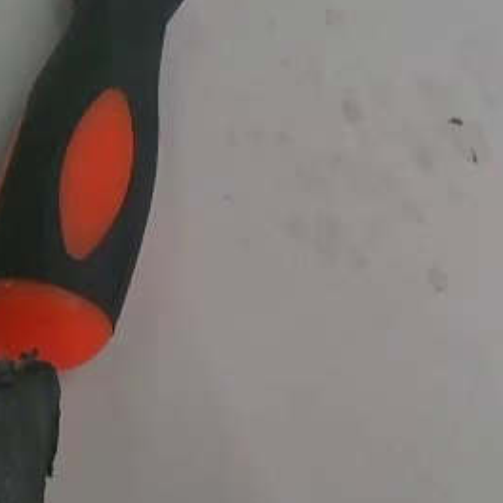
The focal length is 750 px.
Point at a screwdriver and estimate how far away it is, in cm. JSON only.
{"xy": [60, 241], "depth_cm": 11.7}
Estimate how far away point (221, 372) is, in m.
0.151
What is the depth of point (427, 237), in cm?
20.3
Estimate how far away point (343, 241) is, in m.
0.186
